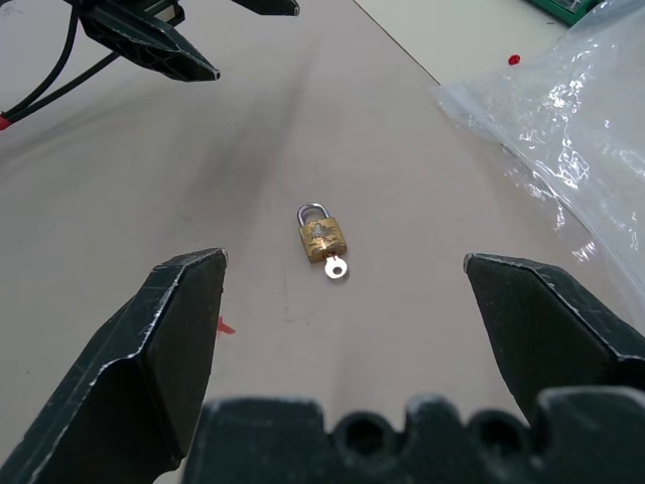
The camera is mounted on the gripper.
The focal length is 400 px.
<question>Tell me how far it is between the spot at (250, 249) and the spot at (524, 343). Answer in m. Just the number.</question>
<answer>0.186</answer>
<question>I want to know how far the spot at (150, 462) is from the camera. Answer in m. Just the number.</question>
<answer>0.062</answer>
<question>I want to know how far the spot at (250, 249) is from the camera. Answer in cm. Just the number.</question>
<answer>24.4</answer>
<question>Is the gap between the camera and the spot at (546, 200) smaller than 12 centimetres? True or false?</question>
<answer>false</answer>
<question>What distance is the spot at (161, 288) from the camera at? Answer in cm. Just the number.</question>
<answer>6.9</answer>
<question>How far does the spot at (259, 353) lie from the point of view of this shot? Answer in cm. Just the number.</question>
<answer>20.3</answer>
